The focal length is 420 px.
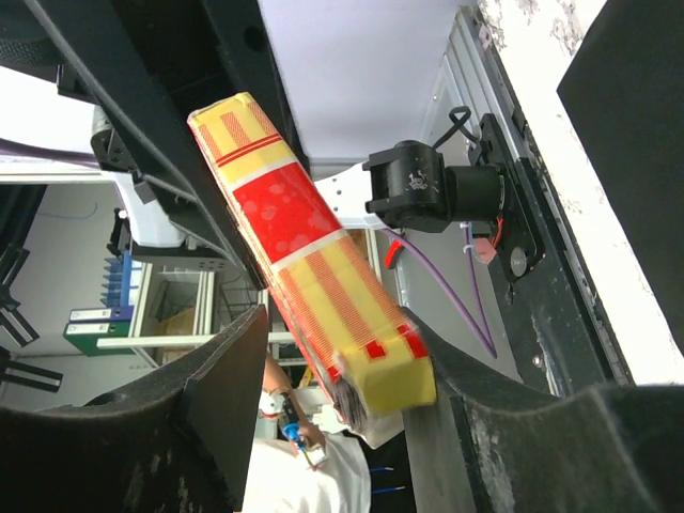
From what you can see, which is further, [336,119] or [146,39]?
[336,119]

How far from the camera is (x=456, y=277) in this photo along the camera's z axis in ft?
2.027

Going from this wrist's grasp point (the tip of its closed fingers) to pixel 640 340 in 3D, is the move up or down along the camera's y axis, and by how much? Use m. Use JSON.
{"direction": "down", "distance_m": 0.036}

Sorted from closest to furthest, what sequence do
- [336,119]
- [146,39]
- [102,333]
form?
[146,39], [336,119], [102,333]

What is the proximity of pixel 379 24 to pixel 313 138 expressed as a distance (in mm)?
235

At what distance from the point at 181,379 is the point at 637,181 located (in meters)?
0.318

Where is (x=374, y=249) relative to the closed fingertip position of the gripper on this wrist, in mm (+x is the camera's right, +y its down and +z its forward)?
(167, -75, 2186)

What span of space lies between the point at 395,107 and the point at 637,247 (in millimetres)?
518

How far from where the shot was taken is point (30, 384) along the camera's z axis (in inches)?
84.93

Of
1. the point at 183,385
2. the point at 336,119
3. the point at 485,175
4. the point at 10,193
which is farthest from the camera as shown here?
the point at 10,193

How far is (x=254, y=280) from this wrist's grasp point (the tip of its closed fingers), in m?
0.029

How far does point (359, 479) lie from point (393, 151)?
0.822m

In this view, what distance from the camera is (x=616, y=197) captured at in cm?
30.4

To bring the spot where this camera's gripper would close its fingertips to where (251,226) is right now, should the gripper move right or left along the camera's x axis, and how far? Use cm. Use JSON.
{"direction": "left", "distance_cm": 1.8}

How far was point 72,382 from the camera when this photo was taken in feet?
7.438

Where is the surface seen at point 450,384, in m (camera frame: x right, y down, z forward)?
(0.020, 0.023, 0.078)

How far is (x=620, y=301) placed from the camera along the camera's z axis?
0.304 m

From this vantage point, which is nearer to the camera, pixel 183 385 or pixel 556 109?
pixel 183 385

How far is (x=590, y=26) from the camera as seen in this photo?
0.325 metres

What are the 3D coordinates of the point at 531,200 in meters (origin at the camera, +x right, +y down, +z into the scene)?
(0.188, -0.060, 0.422)

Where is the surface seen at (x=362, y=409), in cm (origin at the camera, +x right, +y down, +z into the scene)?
(0.4, 3.2, 8.9)

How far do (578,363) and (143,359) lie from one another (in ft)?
7.701

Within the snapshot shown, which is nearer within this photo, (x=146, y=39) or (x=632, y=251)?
(x=146, y=39)

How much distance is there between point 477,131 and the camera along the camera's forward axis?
523 millimetres

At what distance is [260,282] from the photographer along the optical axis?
0.141 meters

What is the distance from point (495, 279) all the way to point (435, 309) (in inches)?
9.57

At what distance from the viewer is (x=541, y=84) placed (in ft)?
1.290
